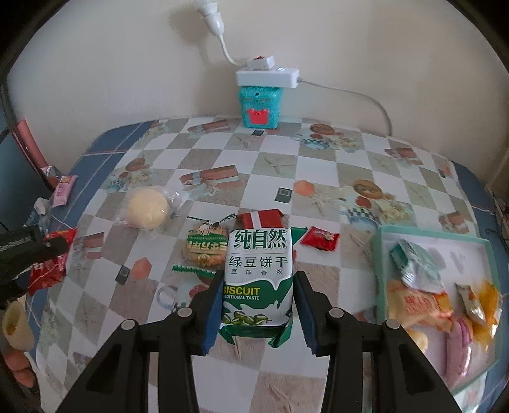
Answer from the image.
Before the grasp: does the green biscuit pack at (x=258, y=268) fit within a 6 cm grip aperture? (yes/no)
Yes.

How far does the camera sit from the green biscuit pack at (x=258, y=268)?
110 mm.

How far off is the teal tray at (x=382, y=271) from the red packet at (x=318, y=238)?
81 mm.

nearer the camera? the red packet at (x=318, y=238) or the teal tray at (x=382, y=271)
The teal tray.

